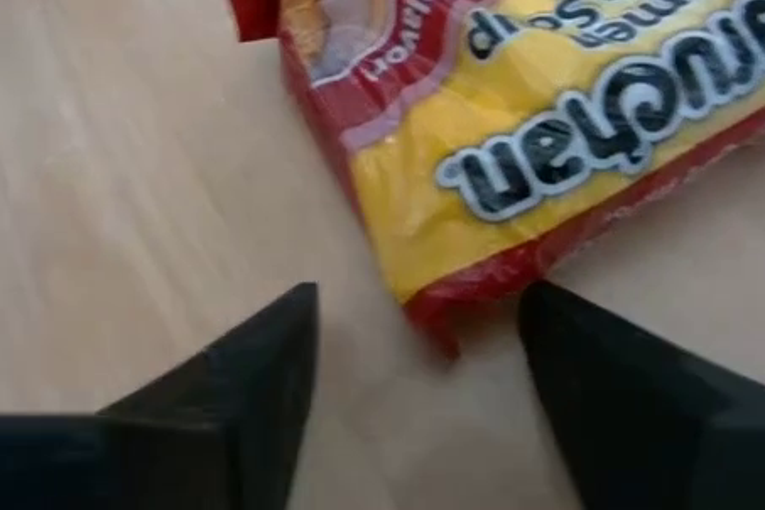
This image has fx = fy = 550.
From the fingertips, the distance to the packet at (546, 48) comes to 2.1 inches.
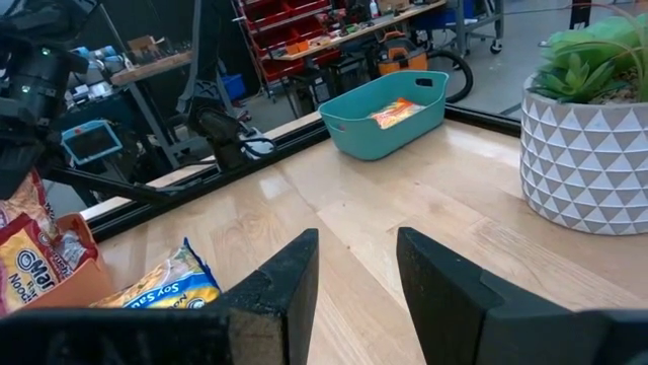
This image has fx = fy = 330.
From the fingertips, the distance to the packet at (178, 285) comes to 10.7 inches.
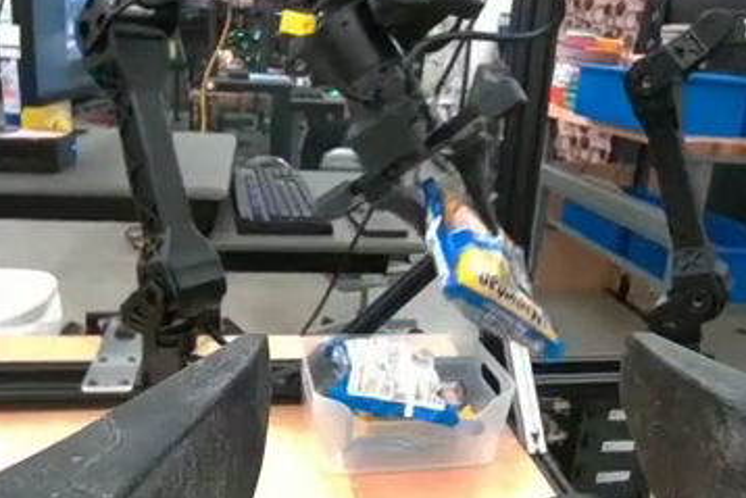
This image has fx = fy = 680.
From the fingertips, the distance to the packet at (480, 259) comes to 15.2 inches.
